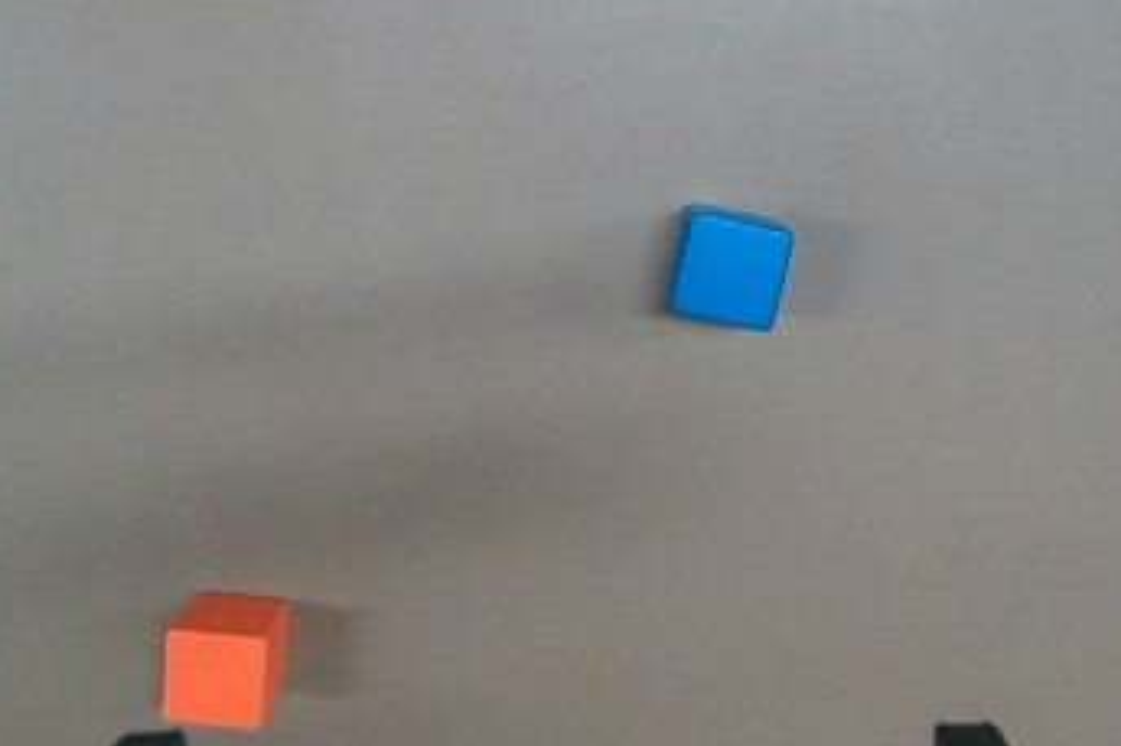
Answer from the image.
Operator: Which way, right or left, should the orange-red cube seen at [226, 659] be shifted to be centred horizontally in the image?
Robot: right
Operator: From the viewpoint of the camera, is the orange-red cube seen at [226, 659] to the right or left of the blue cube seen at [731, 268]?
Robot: left
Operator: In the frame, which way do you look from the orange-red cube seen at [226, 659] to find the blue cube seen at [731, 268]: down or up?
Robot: up
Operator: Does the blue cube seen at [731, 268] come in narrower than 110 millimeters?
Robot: yes
